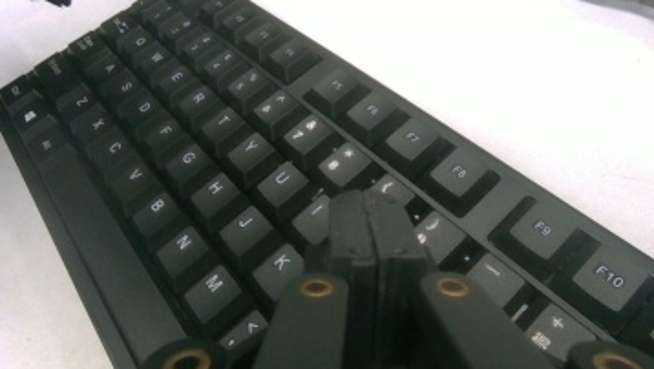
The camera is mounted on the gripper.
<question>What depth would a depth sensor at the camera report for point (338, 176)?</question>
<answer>129 millimeters.</answer>
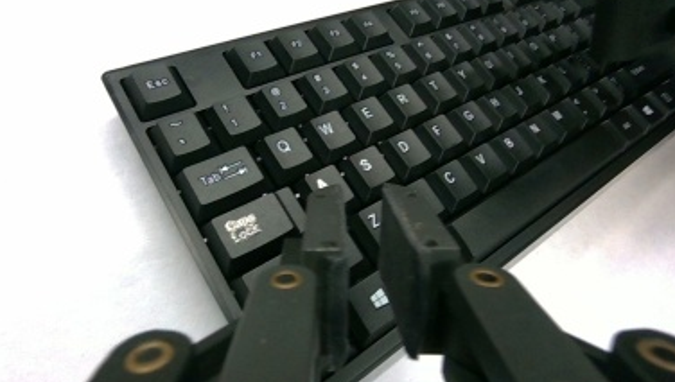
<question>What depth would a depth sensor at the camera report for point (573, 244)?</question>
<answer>176 millimeters.</answer>
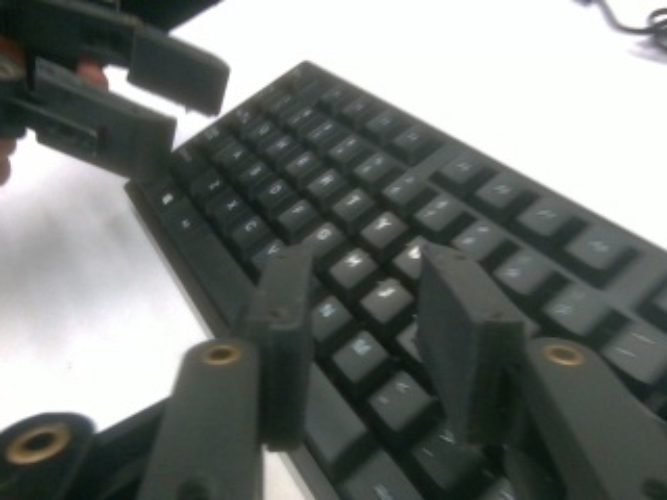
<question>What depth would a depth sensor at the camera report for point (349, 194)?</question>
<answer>186 millimeters.</answer>
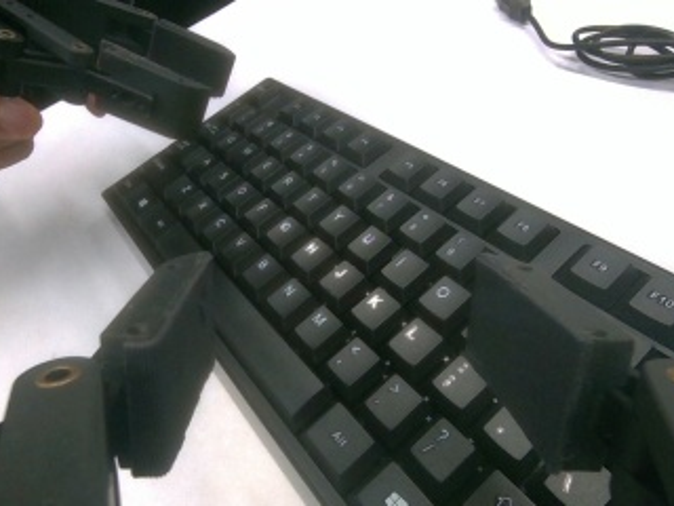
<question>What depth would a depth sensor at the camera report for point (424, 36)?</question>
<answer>319 millimeters.</answer>
